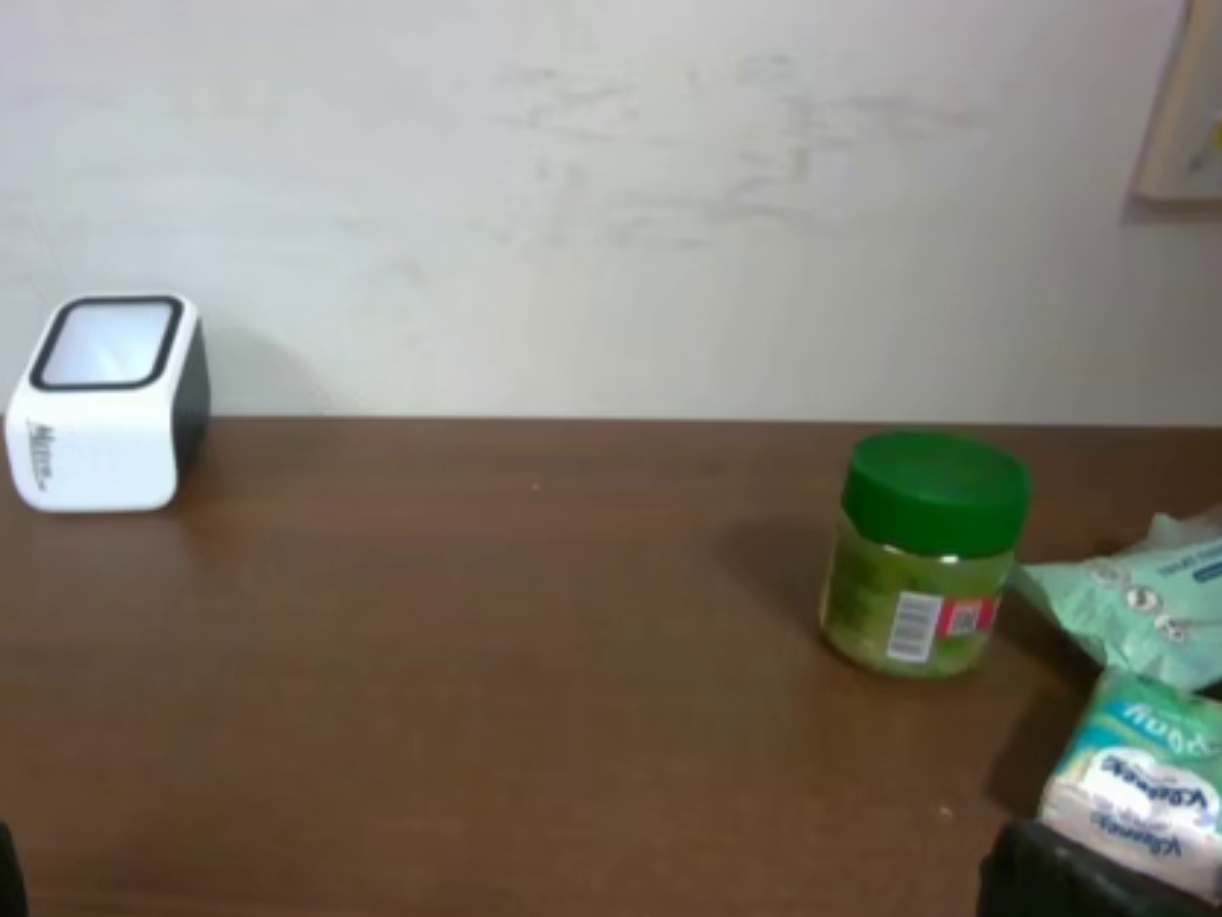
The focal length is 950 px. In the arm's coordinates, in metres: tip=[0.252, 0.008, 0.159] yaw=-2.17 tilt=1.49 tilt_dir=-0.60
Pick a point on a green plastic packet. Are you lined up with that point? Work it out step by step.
Green plastic packet: pixel (1185, 610)
Spot straight below the gripper: below the image
Offset right in the image ≈ 0.265 m
Offset up in the image ≈ 0.239 m
Image right, in the arm's axes = (cos(yaw), sin(yaw)) = (cos(-2.17), sin(-2.17)) = (-0.564, -0.826)
Image up, in the arm's axes = (-sin(yaw), cos(yaw)) = (0.826, -0.564)
Move = offset right × image right + offset up × image up = 0.265 × (-0.564, -0.826) + 0.239 × (0.826, -0.564) = (0.048, -0.354) m
New position = tip + move = (0.252, 0.008) + (0.048, -0.354) = (0.300, -0.346) m
Distance to move = √(0.048² + (-0.354)²) = 0.357 m
Lined up (within 0.02 m)? 0.357 ≥ 0.02, so no
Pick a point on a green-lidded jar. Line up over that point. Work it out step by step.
Green-lidded jar: pixel (939, 487)
Spot straight below the gripper: below the image
Offset right in the image ≈ 0.163 m
Offset up in the image ≈ 0.248 m
Image right, in the arm's axes = (cos(yaw), sin(yaw)) = (cos(-2.17), sin(-2.17)) = (-0.564, -0.826)
Image up, in the arm's axes = (-sin(yaw), cos(yaw)) = (0.826, -0.564)
Move = offset right × image right + offset up × image up = 0.163 × (-0.564, -0.826) + 0.248 × (0.826, -0.564) = (0.113, -0.275) m
New position = tip + move = (0.252, 0.008) + (0.113, -0.275) = (0.365, -0.267) m
Distance to move = √(0.113² + (-0.275)²) = 0.297 m
Lined up already (within 0.02 m)? 0.297 ≥ 0.02, so no
